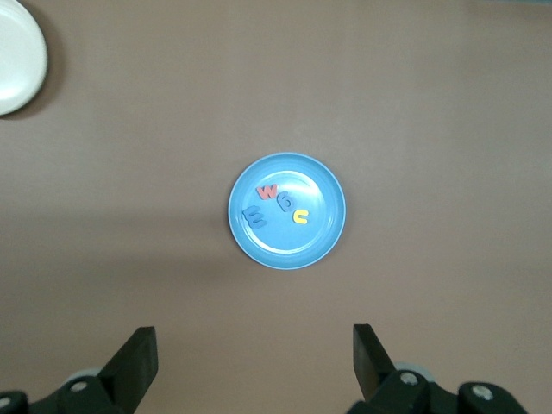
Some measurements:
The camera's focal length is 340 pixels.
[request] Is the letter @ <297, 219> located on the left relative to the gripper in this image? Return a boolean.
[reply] false
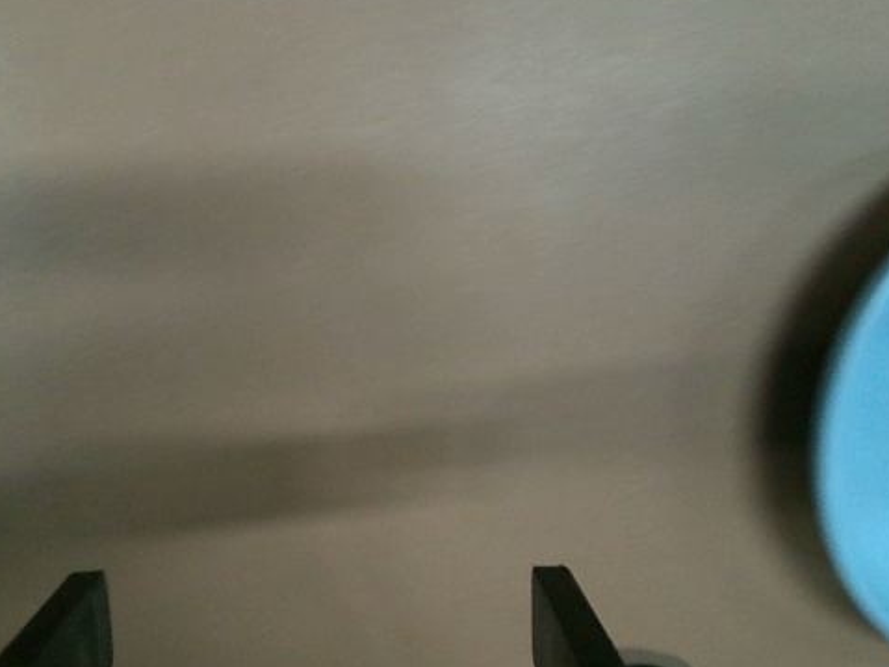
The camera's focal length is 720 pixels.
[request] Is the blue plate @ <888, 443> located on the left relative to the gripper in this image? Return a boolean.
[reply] false
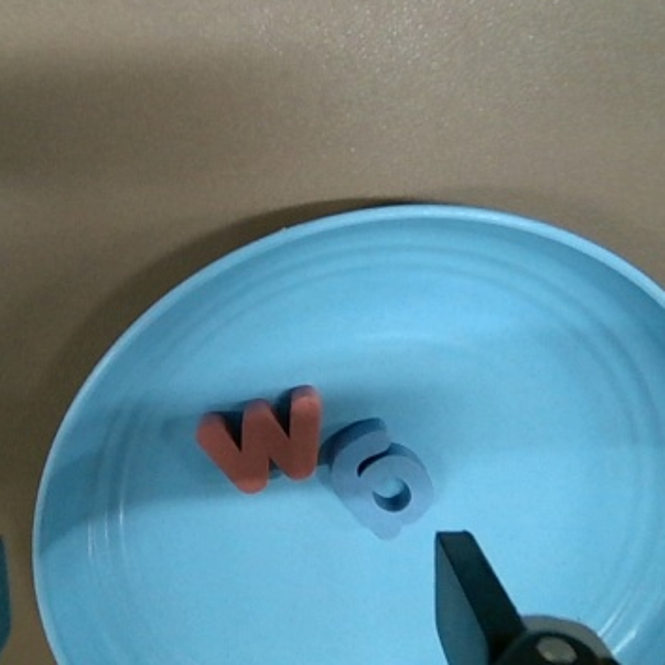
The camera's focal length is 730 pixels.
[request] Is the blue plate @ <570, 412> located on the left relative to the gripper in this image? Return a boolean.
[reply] false
